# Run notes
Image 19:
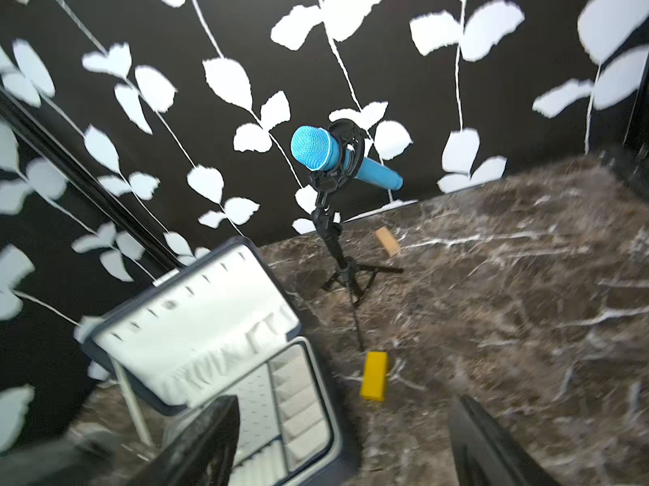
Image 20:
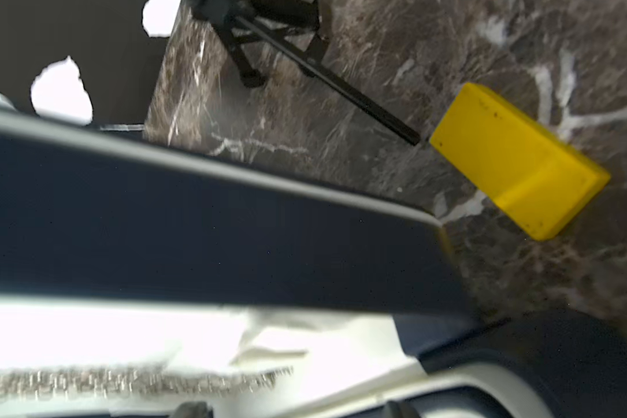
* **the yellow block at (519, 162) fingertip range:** 11.7 cm
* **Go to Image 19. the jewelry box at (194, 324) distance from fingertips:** 33.6 cm
